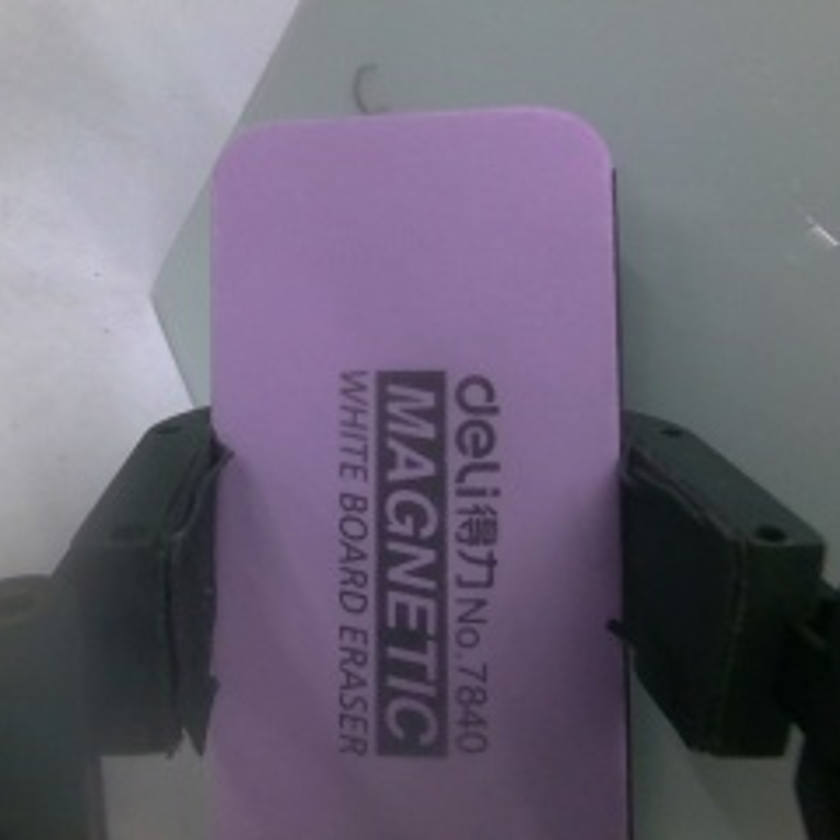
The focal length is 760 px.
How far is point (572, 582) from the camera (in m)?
0.087
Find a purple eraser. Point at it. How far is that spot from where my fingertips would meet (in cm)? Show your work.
Where the fingertips would meet: at (402, 463), depth ≈ 11.2 cm
Purple eraser: at (421, 701), depth ≈ 8.9 cm
Forward = object depth - fingertip depth = 8.9 - 11.2 = -2.3 cm
Right of the fingertips ≈ 0.0 cm
Down from the fingertips ≈ 2.6 cm
Straight-line distance = √(forward² + right² + down²) = √((-2.3)² + 0.0² + 2.6²) = 3.5 cm
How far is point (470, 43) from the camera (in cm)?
13.1
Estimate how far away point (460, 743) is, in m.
0.088
